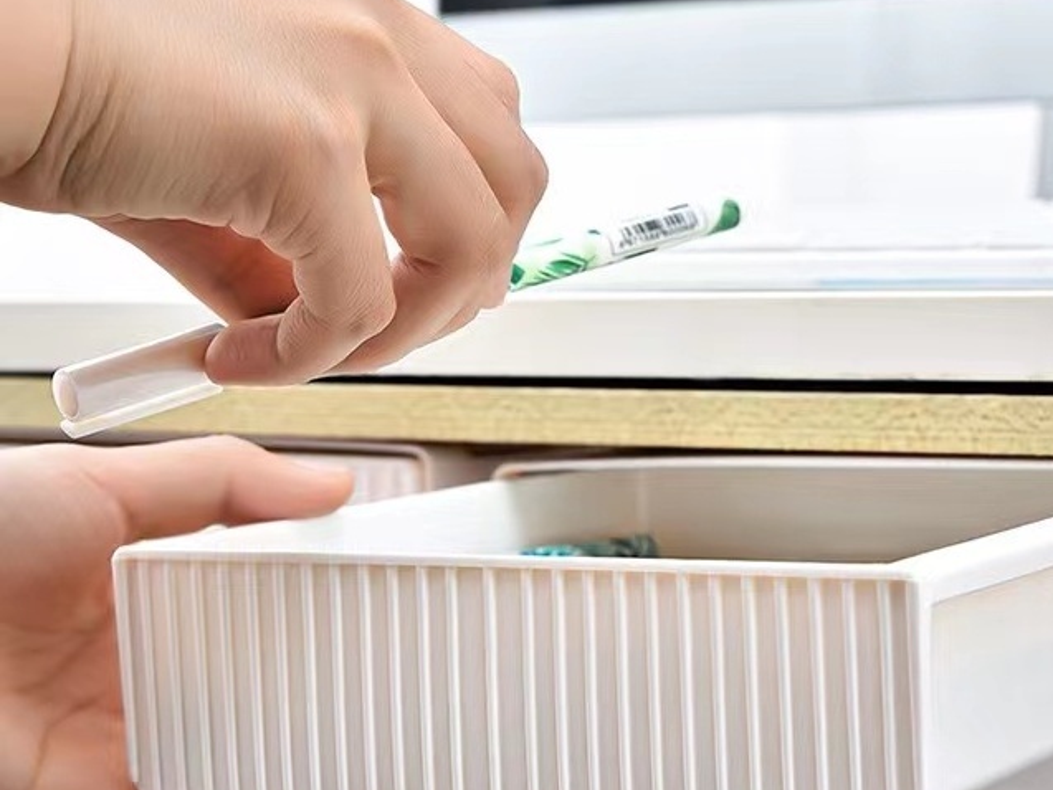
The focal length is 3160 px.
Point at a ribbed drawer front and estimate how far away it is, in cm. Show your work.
Location: (534, 701)
Edges: (124, 673), (918, 729)
Apparent size = √((918 − 124)² + (729 − 673)²) = 796 px
Actual size ≈ 15.3 cm
Depth = focal length × actual size / apparent size = 3160 × 15.3 / 796 = 60.7 cm
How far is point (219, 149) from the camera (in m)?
0.597
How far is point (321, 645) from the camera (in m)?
0.629
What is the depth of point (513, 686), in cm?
61.0
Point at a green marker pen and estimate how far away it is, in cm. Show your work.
Location: (189, 351)
Edges: (58, 404), (738, 210)
Apparent size = √((738 − 58)² + (404 − 210)²) = 707 px
Actual size ≈ 14.5 cm
Depth = focal length × actual size / apparent size = 3160 × 14.5 / 707 = 64.8 cm
